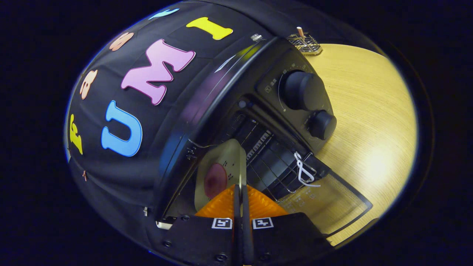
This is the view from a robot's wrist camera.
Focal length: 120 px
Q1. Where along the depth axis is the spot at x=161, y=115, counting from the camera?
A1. About 52.2 centimetres.

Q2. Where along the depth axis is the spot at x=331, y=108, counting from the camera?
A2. About 12.0 centimetres.

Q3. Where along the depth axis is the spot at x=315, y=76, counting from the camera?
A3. About 7.0 centimetres.

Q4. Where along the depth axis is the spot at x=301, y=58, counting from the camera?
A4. About 7.1 centimetres.

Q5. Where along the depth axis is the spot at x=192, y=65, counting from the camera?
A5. About 47.7 centimetres.

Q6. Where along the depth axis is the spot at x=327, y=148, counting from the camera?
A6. About 17.0 centimetres.

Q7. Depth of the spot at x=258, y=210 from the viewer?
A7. About 8.4 centimetres.

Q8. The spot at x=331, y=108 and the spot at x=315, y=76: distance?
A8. It comes to 7.7 centimetres.

